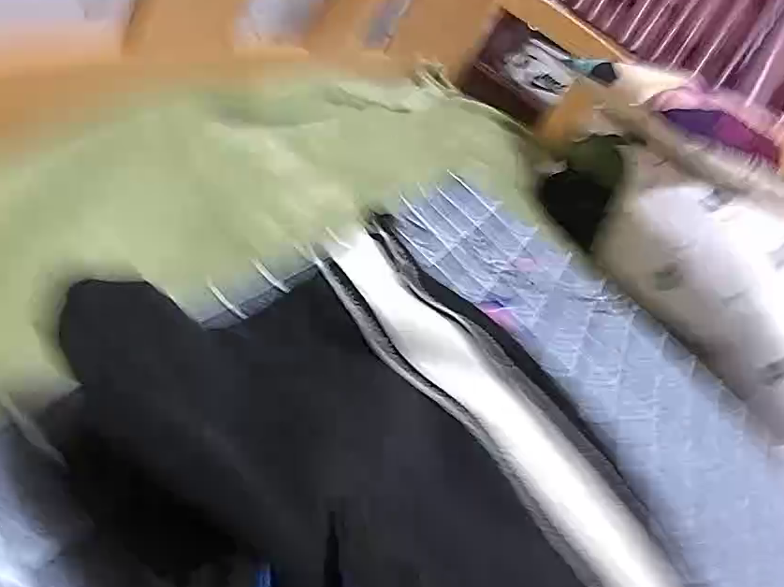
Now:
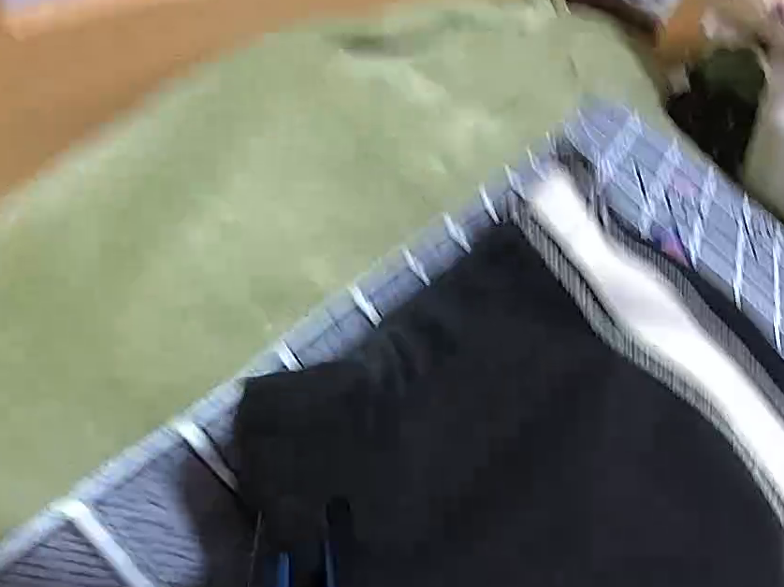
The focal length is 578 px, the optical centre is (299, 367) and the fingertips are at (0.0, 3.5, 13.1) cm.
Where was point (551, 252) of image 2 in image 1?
[350, 299]
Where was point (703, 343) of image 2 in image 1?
[496, 387]
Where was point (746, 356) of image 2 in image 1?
[545, 404]
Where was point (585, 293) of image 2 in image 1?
[377, 334]
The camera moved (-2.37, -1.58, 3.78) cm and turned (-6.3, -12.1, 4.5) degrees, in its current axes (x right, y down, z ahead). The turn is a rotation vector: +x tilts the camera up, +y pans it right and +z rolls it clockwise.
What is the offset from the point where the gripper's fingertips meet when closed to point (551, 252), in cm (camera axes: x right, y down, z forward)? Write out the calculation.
Same point in image 1: (350, 299)
Lens distortion: too large to triangulate
Depth by eye ≈ 20.6 cm
Right of the camera ≈ 9.8 cm
Down from the camera ≈ -4.5 cm
Offset = (right, down, depth) − fingertips = (9.8, -4.5, 20.6) − (0.0, 3.5, 13.1) = (9.8, -8.0, 7.5) cm
Between the fingers? no
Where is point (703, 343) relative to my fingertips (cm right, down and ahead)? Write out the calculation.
Same point in image 1: (496, 387)
Lens distortion: too large to triangulate
Depth by eye ≈ 19.3 cm
Right of the camera ≈ 16.4 cm
Down from the camera ≈ -1.0 cm
Offset = (right, down, depth) − fingertips = (16.4, -1.0, 19.3) − (0.0, 3.5, 13.1) = (16.4, -4.5, 6.2) cm
Between the fingers? no
